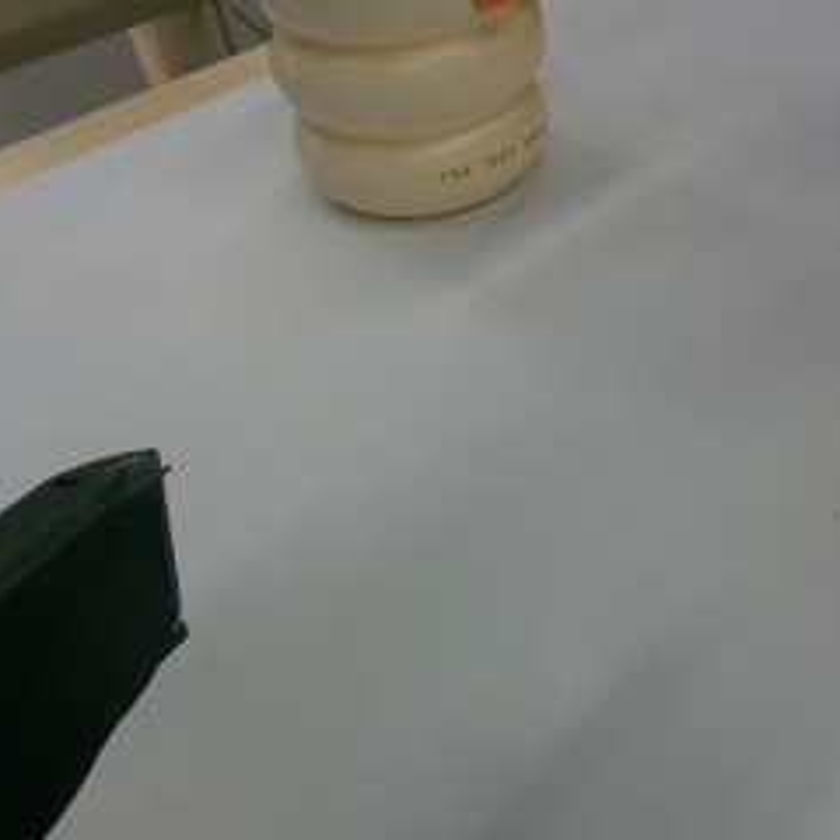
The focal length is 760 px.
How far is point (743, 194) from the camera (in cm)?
29.4
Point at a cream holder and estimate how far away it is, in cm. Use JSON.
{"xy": [418, 120], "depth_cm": 26.2}
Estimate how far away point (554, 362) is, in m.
0.240
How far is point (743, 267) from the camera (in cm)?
26.4
